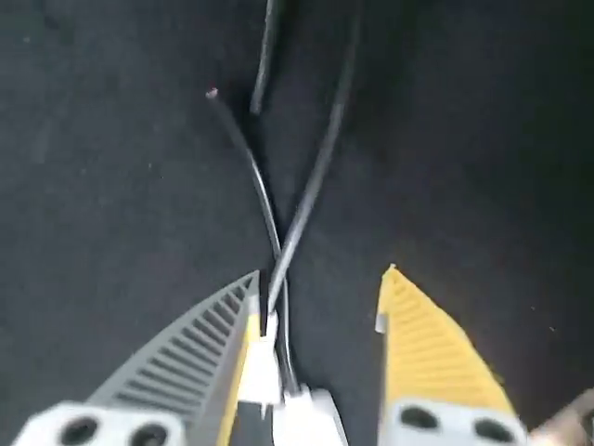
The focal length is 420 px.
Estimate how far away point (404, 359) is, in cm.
9.1
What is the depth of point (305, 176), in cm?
15.6
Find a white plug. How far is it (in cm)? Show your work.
Location: (306, 419)
Edges: (273, 415), (338, 415)
Span in pixels = 338 - 273 = 65 px
Physical span ≈ 3.0 cm
Depth = focal length · physical span / span in pixels = 420 · 3.0 / 65 = 19.4 cm
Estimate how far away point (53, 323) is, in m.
0.184
